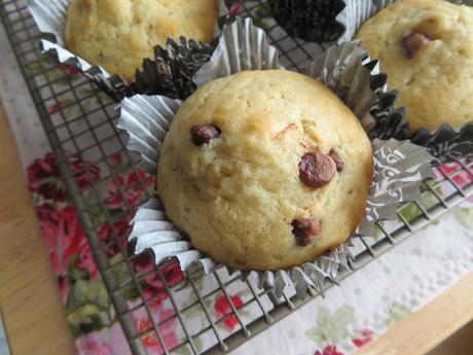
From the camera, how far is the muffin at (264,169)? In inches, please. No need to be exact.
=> ~10 inches
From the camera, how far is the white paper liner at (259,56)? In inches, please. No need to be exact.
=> ~11 inches
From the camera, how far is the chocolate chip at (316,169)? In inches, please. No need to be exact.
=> ~10 inches
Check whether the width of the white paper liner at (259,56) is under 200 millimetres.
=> Yes
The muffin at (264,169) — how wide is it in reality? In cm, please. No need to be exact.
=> ~7 centimetres
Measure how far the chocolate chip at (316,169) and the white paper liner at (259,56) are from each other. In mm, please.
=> ~62 millimetres
